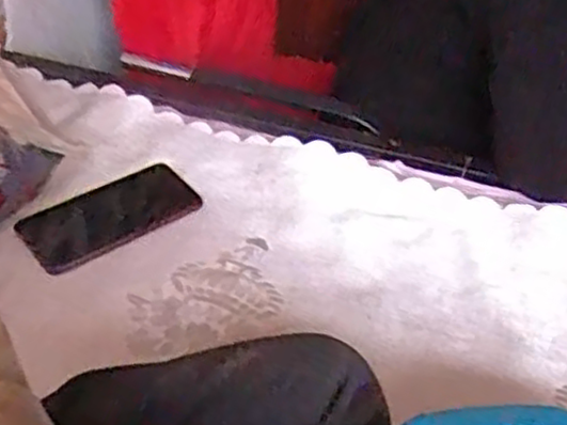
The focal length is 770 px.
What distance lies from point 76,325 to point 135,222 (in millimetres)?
142

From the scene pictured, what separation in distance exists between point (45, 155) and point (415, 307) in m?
0.39

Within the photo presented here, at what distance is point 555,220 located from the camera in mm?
758

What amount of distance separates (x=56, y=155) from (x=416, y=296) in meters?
0.38

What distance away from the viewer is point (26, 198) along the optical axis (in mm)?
746

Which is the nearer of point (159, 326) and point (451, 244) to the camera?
point (159, 326)

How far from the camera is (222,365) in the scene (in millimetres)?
466

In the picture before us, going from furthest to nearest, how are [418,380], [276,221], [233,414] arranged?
[276,221] → [418,380] → [233,414]

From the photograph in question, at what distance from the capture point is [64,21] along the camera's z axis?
1080 millimetres

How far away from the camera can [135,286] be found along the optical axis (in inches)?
26.82

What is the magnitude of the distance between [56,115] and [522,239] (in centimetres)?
51.3

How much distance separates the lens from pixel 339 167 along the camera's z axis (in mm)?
806

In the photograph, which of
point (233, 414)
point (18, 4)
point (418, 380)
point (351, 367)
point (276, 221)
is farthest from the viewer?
point (18, 4)

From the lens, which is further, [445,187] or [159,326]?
[445,187]

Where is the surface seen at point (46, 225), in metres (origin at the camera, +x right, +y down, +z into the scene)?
(-0.217, 0.012, 0.717)

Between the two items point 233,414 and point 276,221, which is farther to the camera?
point 276,221

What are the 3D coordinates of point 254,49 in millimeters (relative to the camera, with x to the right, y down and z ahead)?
(-57, -325, 1542)

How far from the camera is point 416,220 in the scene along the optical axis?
2.517 ft

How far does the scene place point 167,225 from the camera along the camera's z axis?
0.75 meters

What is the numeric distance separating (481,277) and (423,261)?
5.6 centimetres

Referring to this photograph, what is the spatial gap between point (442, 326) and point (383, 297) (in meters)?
0.06

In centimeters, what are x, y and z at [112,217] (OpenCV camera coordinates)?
(-16.4, 0.5, 74.8)

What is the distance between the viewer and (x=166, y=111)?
89.8cm
